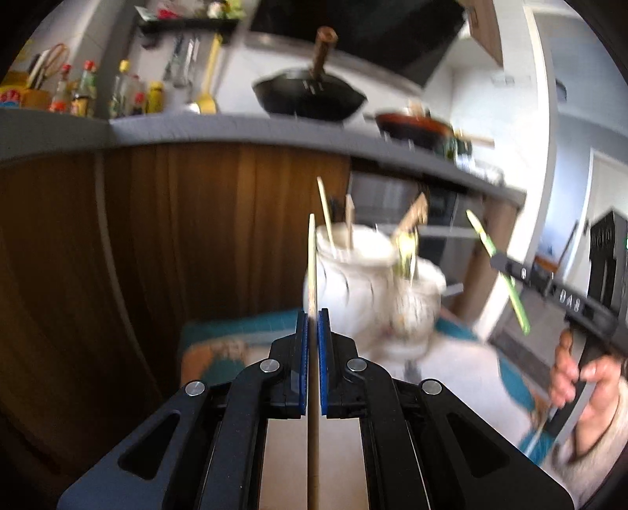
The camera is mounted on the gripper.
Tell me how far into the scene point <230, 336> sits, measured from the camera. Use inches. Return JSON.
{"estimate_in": 11.2}
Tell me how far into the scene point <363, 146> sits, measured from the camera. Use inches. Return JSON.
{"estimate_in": 16.4}
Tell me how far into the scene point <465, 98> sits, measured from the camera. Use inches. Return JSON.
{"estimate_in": 39.7}
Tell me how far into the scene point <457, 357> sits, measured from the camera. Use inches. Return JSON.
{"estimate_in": 11.6}
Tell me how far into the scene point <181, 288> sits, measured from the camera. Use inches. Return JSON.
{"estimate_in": 16.6}
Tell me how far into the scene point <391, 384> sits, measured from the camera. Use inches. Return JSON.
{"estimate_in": 2.7}
